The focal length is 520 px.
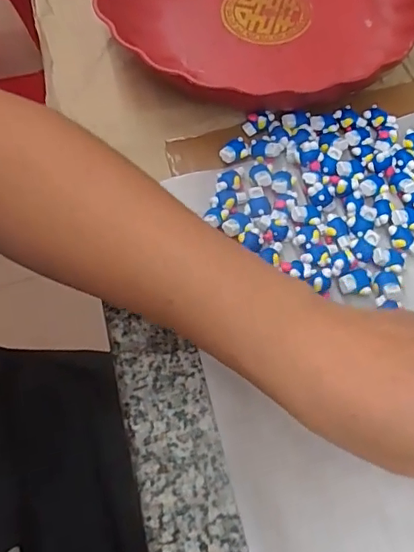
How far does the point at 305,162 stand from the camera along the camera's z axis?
1.017 ft

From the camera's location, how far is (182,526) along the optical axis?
267 mm

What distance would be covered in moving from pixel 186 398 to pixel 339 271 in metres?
0.106

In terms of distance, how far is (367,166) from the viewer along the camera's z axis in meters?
0.312

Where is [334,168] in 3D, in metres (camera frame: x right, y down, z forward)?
(0.081, -0.069, 0.316)

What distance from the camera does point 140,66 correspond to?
0.375m

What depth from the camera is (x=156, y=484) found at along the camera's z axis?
10.86 inches

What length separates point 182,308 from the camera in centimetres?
22.3

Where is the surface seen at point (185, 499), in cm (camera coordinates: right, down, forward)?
(-0.8, 10.6, 27.2)

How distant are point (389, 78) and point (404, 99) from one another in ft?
0.062

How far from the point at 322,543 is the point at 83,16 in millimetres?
379

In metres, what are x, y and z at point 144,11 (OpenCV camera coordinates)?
(-0.046, -0.204, 0.392)

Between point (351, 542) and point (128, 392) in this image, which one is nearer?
point (351, 542)

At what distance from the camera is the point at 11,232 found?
0.253 m

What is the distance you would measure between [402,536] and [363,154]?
0.691 feet

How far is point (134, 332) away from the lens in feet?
1.009

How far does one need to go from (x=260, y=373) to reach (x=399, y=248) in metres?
0.131

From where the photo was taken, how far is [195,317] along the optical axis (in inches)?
8.71
